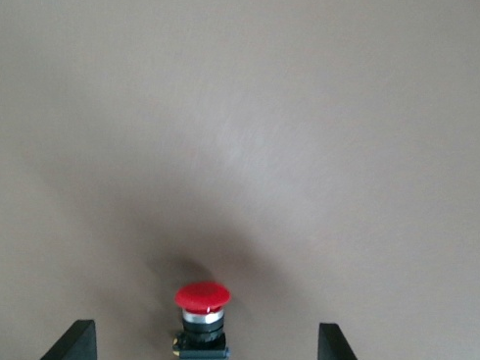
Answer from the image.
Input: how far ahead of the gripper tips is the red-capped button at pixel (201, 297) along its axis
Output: roughly 0.089 meters
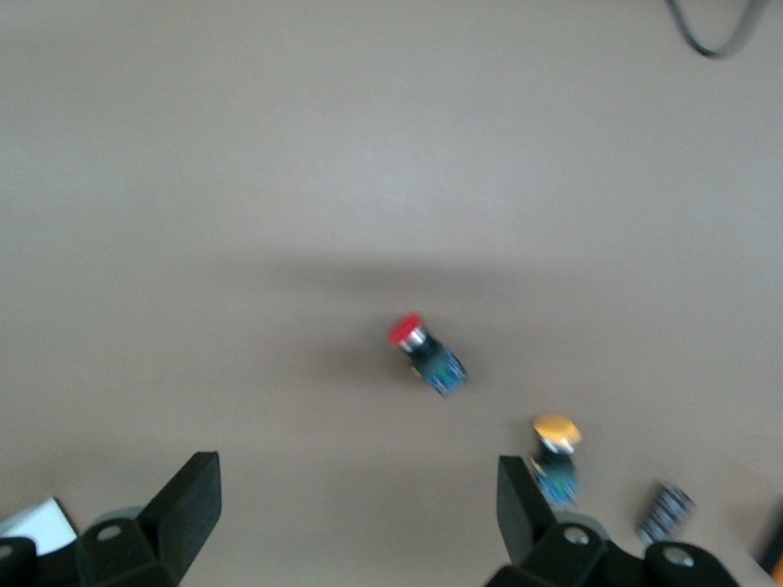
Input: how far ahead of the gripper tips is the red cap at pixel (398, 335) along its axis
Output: roughly 0.289 meters
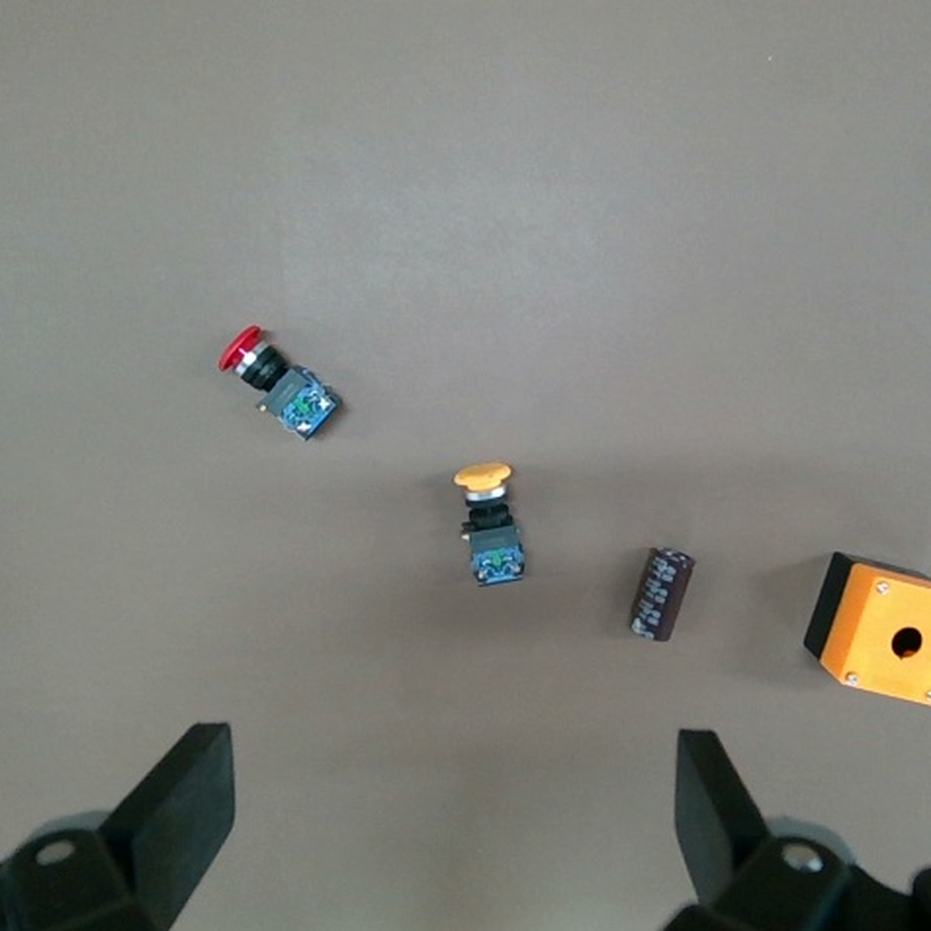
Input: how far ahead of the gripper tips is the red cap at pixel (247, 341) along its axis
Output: roughly 0.344 meters
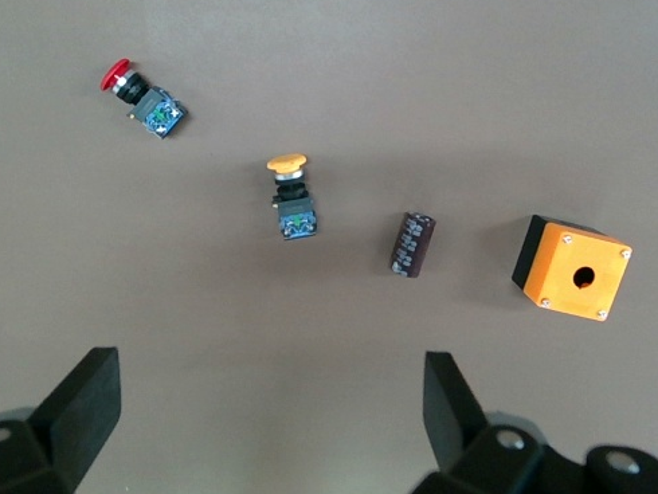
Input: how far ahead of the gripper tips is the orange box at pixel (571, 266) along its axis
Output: roughly 0.316 meters
